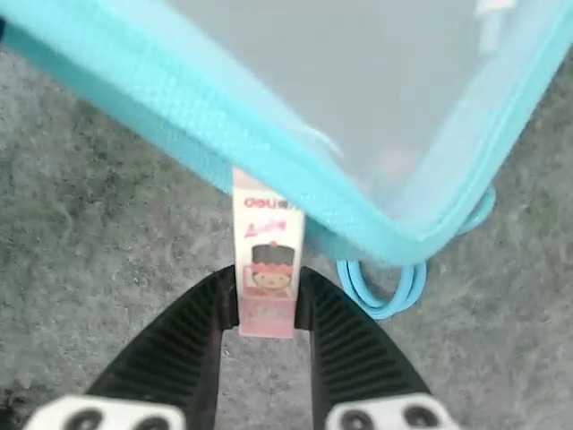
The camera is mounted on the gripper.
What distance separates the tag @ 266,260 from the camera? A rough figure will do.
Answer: 11 centimetres
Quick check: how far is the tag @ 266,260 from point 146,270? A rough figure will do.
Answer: 12 centimetres
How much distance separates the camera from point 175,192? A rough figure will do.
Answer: 19 centimetres
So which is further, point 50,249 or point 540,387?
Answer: point 540,387
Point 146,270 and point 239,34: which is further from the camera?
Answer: point 146,270
